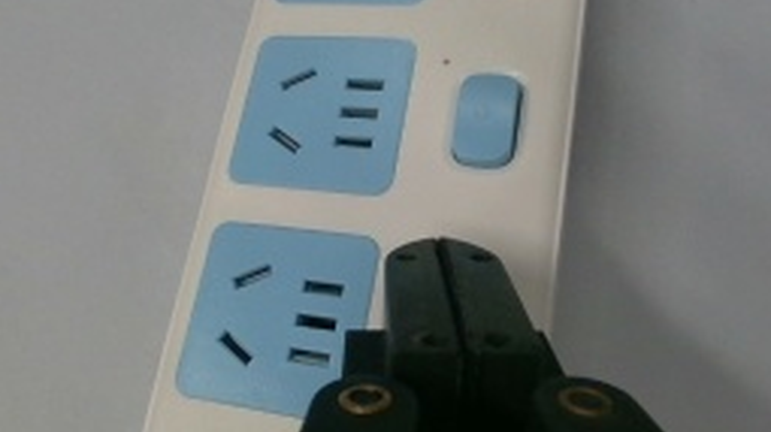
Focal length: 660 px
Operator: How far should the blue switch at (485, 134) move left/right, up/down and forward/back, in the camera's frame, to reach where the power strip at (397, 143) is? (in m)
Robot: 0.016 metres to the left, 0.001 metres down, 0.005 metres forward
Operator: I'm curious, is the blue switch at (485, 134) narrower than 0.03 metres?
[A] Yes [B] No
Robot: A
